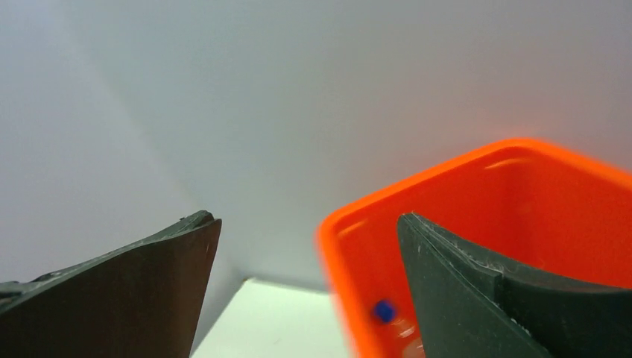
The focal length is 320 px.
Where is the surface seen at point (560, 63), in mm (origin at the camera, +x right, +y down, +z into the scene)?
(271, -126, 351)

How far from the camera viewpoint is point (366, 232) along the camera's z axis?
15.99 inches

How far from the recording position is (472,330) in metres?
0.08

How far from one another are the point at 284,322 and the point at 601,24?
755mm

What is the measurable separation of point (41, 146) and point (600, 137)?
2.778 ft

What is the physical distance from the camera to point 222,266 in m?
0.92

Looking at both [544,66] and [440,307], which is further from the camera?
[544,66]

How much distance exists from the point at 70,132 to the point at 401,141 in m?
0.61

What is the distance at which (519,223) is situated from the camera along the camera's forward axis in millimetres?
441

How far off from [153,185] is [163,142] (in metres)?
0.10

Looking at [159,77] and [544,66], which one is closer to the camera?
[544,66]

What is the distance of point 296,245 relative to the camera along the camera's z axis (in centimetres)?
74.8

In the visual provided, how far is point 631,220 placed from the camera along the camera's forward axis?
11.68 inches

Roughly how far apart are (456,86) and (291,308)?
0.63 m

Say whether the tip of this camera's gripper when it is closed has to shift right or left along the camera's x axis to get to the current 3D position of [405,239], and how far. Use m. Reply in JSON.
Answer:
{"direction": "right", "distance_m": 0.042}

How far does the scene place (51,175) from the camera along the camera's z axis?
0.59 meters

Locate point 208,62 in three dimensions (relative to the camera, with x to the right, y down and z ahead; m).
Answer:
(-0.179, -0.197, 0.546)

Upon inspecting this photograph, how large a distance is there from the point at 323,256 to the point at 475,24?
31.2 cm

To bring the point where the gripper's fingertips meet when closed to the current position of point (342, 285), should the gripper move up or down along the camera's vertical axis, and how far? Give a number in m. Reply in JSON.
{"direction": "down", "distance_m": 0.084}

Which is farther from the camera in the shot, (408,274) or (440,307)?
(408,274)

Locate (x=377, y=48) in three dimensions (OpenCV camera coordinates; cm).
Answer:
(8.4, -17.0, 42.4)

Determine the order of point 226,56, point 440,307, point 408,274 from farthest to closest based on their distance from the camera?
point 226,56 → point 408,274 → point 440,307

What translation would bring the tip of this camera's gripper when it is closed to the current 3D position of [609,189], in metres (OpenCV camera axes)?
(0.286, -0.007, 0.157)

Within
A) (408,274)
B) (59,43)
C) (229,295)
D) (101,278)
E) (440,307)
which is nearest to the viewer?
(101,278)

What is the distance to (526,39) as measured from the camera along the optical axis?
0.35m

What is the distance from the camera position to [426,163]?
0.49m

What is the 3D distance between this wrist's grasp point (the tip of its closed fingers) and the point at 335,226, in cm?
24.8
